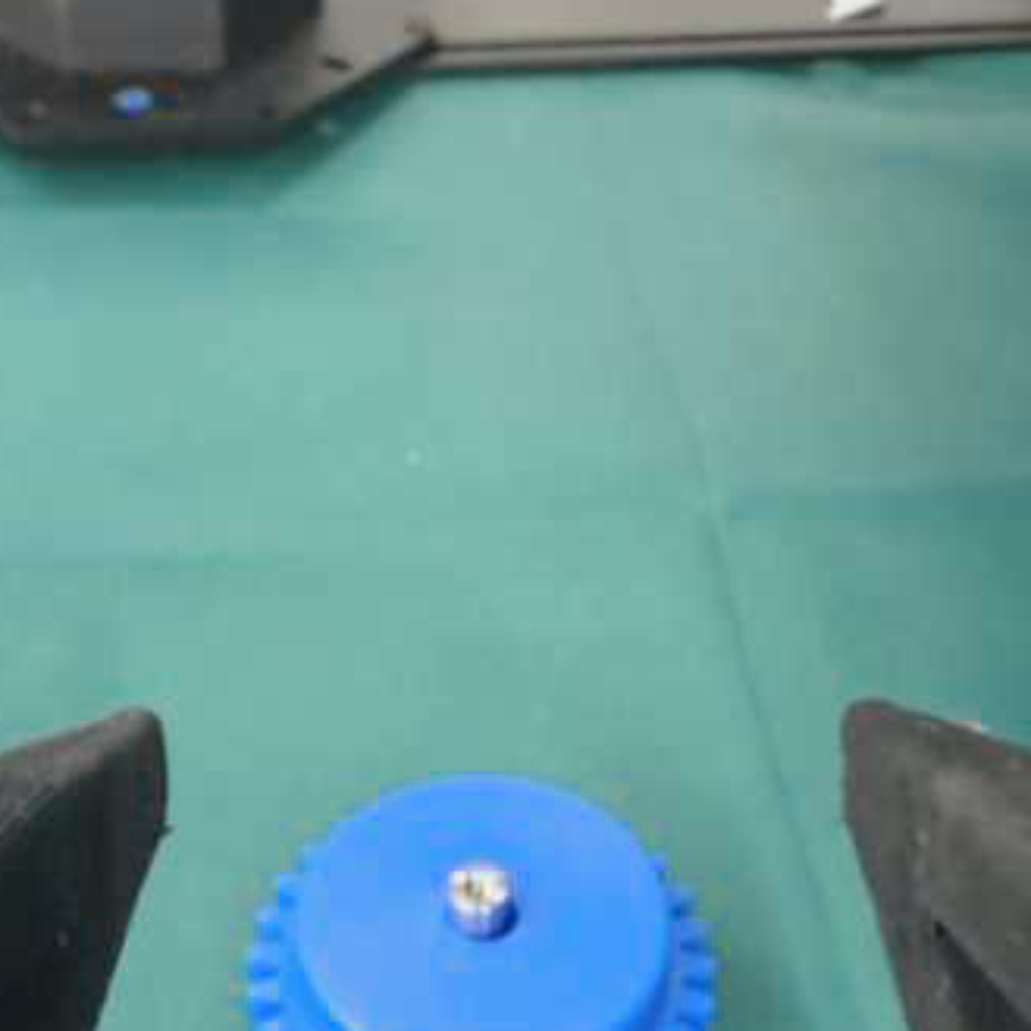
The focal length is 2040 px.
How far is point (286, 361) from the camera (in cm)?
53.6
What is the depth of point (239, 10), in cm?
59.1
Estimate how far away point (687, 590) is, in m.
0.485
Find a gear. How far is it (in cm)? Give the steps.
Position in the image: (477, 966)
Opposite edges: (249, 1010), (712, 1010)
Span in the image = 712 - 249 = 463 px
True span ≈ 8.5 cm
Distance from the camera = focal length · true span / span in the image = 2040 · 8.5 / 463 = 37.5 cm
